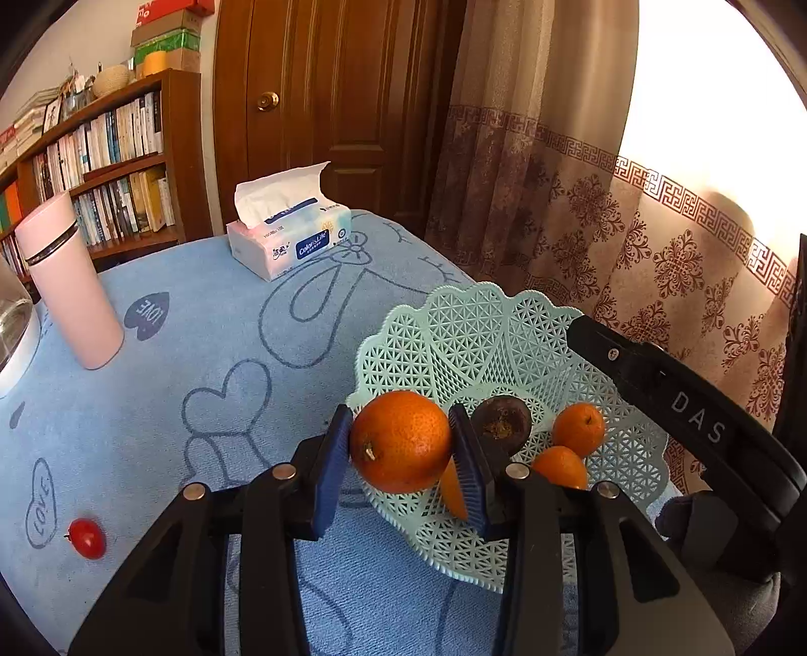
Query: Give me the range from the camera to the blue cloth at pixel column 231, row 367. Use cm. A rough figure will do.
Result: 22 centimeters
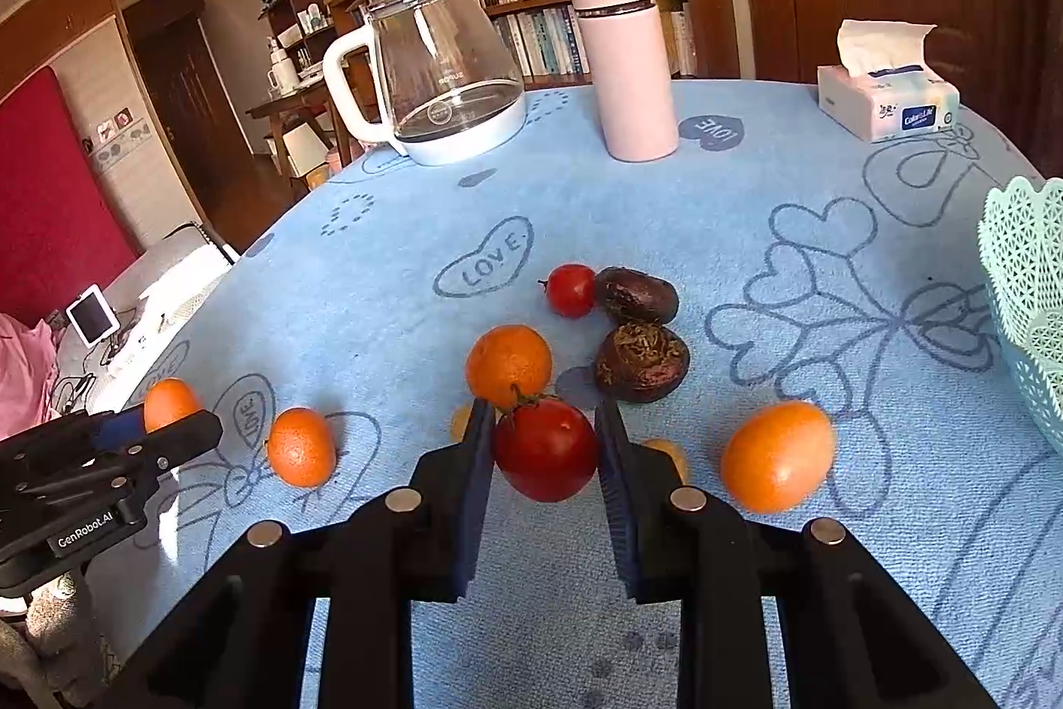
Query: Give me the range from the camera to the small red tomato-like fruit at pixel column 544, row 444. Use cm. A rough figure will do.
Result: 11 centimeters
